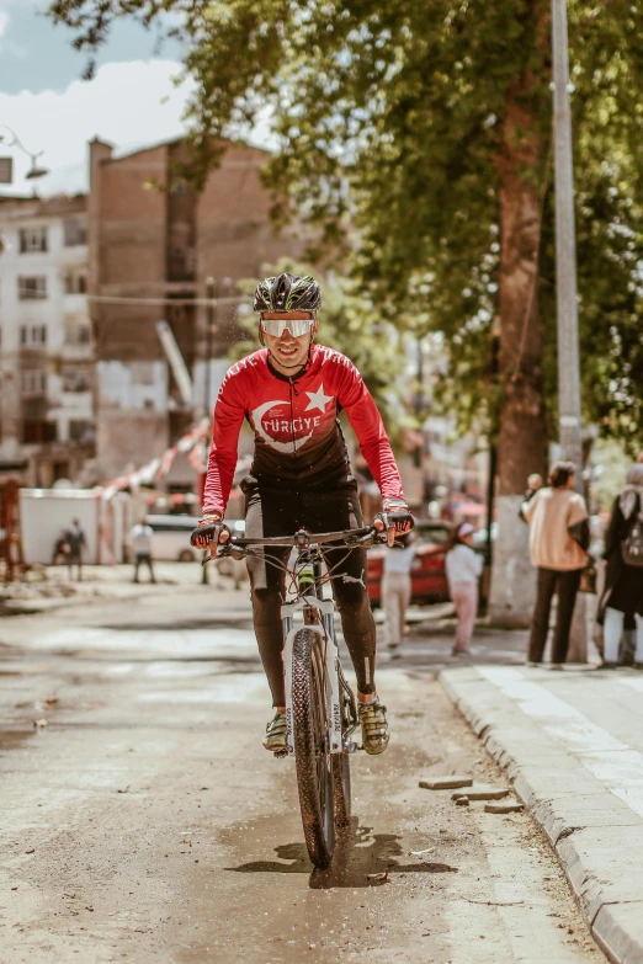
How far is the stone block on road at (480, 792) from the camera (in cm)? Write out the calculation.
Edges: (452, 792), (509, 792)
Real size ≈ 27.1 cm
Size in pixels = 509 − 452 = 57 px
Focal length ≈ 1390 px
Distance = focal length × real size / size in pixels = 1390 × 27.1 / 57 = 660.9 cm
